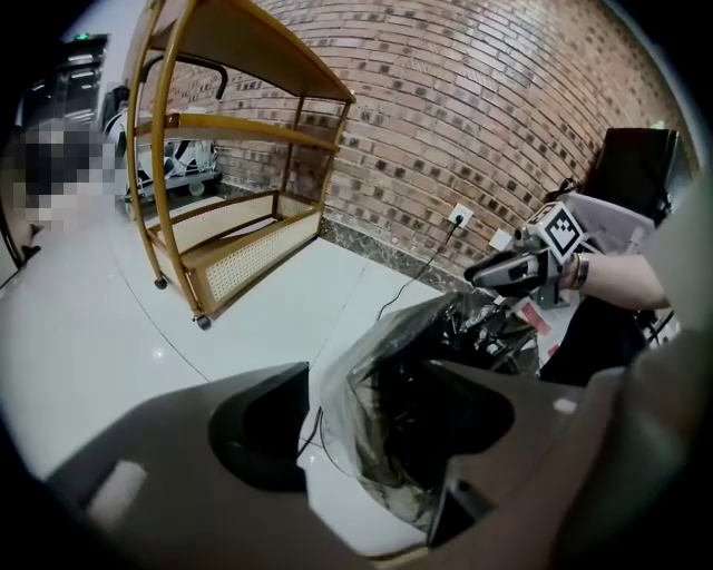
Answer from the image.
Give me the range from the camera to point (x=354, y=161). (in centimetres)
Looks like 67.1 cm.
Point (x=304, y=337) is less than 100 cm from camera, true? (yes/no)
Yes.
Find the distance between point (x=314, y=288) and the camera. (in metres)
Roughly 0.601 m from the viewpoint.
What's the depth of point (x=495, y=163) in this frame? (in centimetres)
The camera is 50.7 cm from point (x=495, y=163).
